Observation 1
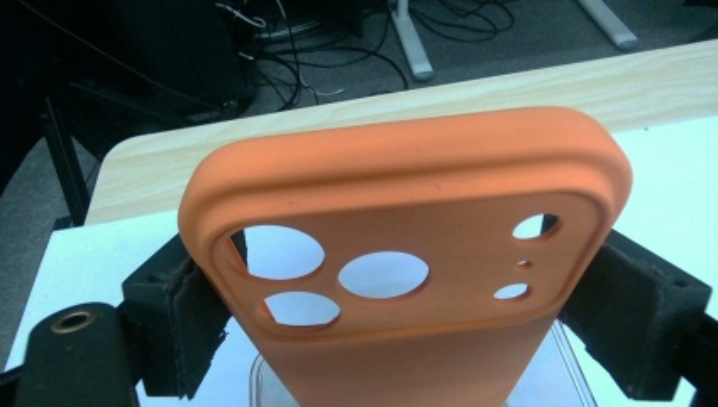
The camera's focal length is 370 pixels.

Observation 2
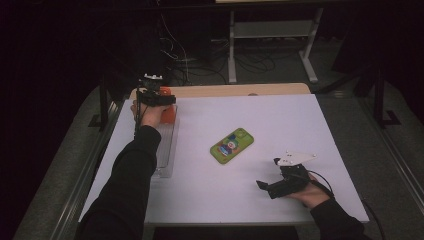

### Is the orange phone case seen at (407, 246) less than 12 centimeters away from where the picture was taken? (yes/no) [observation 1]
Yes

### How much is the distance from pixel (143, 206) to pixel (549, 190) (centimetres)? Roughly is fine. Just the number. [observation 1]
29

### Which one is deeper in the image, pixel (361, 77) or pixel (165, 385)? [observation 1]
pixel (361, 77)

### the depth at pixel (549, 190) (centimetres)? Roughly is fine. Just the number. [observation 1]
5

